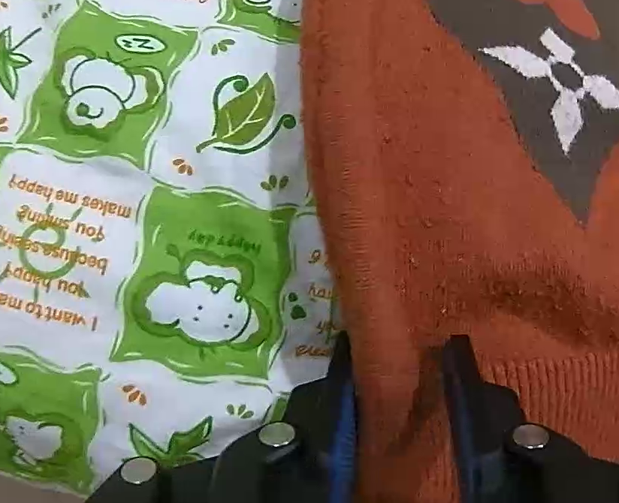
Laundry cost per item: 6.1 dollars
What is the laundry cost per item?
6.1 dollars
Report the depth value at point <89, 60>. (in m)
Roughly 0.115 m
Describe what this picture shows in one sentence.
A dark gripper reaches toward a rust-orange knitted garment lying on a green and white cloth printed with cartoon animals, leaves and orange text.
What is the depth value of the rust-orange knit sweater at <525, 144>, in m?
Roughly 0.143 m
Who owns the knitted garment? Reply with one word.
Unknown
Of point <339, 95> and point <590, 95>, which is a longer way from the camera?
Point <590, 95>
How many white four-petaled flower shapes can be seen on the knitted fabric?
Just one
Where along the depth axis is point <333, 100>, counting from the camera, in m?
Roughly 0.117 m
